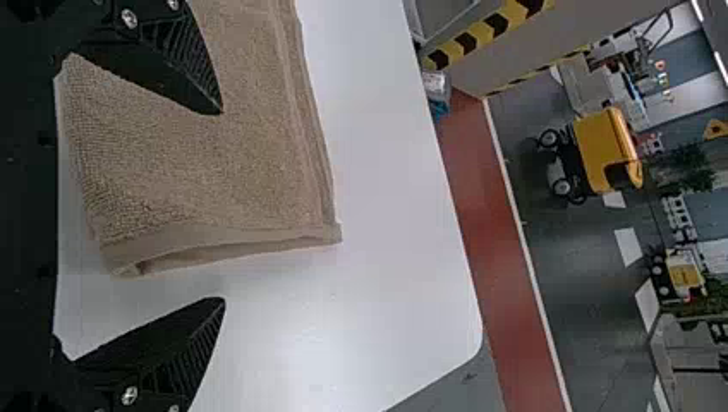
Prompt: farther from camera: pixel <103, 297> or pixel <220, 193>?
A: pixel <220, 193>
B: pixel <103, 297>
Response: A

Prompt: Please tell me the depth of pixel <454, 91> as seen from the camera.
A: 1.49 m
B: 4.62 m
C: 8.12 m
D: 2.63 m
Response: D

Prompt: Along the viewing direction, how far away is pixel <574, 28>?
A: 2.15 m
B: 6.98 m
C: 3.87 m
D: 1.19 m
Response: A

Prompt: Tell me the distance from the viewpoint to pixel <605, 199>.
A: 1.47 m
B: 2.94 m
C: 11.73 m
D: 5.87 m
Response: D

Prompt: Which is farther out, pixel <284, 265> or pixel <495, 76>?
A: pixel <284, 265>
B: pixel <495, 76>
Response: B

